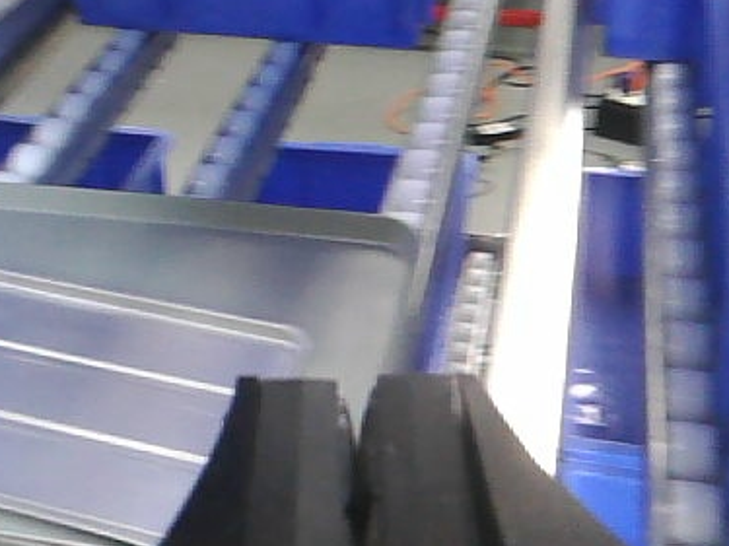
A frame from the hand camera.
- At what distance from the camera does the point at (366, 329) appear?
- 55.0 cm.
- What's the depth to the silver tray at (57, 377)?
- 53.1 cm.
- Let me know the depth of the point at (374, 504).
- 9.6 cm.
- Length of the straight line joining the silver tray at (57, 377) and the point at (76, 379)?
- 1.1 cm.
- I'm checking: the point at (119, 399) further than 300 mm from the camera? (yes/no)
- Yes.
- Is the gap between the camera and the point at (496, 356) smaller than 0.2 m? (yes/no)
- No.
